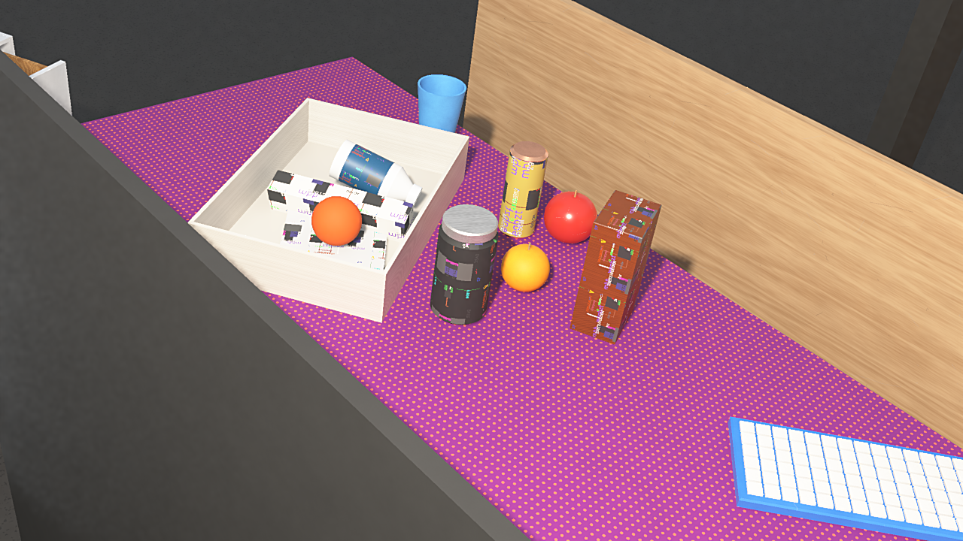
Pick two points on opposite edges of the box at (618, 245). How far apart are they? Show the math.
True size ≈ 18.5 cm
Endpoints: (594, 336), (632, 195)
Size in the image = √((632 - 594)² + (336 - 195)²) = 146 px
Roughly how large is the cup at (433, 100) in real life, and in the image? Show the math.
True size ≈ 6.9 cm
Endpoints: (418, 96), (461, 107)
Size in the image = √((461 - 418)² + (107 - 96)²) = 44 px
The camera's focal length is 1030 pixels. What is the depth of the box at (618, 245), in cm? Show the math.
Distance = focal length × true size / size in the image = 1030 × 18.5 / 146 = 130.5 cm
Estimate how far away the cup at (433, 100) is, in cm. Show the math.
Distance = focal length × true size / size in the image = 1030 × 6.9 / 44 = 161.5 cm
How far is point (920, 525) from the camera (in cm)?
109.9
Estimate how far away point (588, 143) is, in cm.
196.5
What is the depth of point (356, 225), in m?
1.355
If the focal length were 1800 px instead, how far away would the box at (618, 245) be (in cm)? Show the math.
Distance = focal length × true size / size in the image = 1800 × 18.5 / 146 = 228.1 cm
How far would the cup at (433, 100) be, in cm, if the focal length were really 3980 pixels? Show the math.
Distance = focal length × true size / size in the image = 3980 × 6.9 / 44 = 624.1 cm
